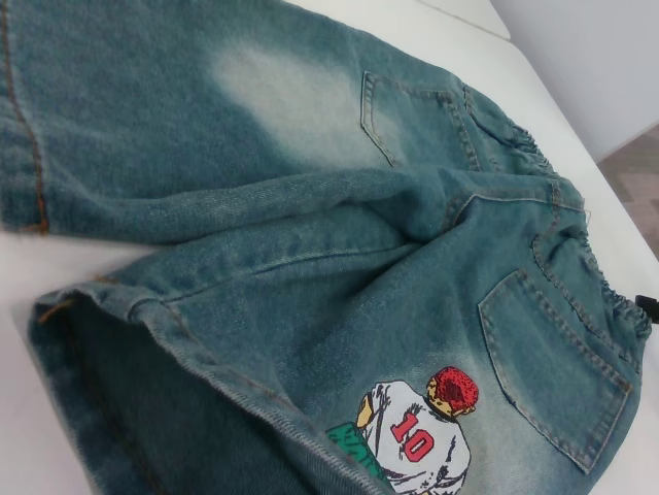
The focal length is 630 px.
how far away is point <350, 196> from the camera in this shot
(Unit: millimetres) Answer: 315 millimetres
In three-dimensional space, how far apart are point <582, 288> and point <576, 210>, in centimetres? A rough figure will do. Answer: 6 centimetres
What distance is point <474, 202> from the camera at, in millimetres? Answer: 385 millimetres
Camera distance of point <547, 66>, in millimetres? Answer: 893 millimetres
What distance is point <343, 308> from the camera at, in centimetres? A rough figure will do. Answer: 30 centimetres
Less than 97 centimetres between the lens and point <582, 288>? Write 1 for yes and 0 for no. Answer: 1
